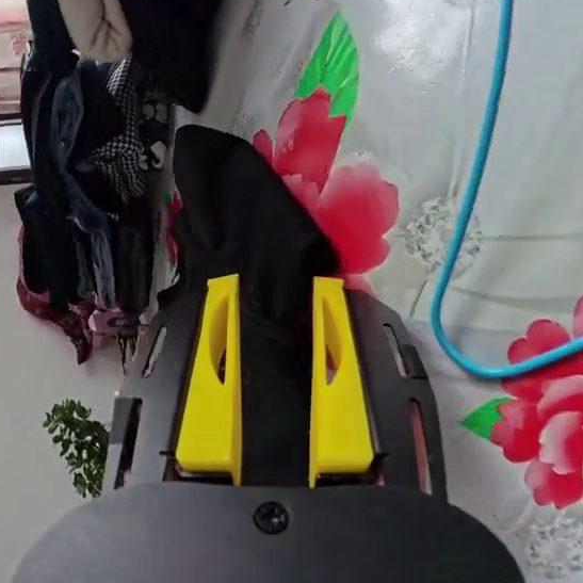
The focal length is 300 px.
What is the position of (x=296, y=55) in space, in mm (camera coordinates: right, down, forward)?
(7, -164, 172)

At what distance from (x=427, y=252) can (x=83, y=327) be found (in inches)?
63.62

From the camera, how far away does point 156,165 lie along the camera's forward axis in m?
0.568

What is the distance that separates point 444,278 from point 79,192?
59.4 centimetres

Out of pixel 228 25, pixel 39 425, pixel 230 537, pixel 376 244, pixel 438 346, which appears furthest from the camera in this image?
pixel 39 425

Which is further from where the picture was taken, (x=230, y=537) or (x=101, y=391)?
(x=101, y=391)

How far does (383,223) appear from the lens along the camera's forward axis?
0.135m

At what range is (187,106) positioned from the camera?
351 mm

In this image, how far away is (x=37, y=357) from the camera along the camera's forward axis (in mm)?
1201

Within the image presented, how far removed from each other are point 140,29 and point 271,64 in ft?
0.782

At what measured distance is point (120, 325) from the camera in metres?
1.216

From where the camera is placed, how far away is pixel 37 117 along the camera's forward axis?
0.309 meters

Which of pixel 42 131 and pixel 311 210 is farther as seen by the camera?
pixel 42 131

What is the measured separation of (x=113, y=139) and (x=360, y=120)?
1.573 feet

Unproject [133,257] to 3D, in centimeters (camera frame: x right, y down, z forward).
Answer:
(-42.4, -9.2, 73.2)

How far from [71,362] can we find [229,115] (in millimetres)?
1589

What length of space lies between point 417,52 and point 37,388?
181.2 centimetres

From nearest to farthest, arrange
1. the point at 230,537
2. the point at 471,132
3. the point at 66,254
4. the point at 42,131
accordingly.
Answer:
the point at 230,537
the point at 471,132
the point at 42,131
the point at 66,254

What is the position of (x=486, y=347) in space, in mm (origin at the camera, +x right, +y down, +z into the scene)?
(73, 21, 98)

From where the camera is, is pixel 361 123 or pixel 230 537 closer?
pixel 230 537

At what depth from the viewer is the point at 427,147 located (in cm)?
11.0

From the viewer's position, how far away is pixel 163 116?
503mm

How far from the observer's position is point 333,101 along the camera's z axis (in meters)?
0.151
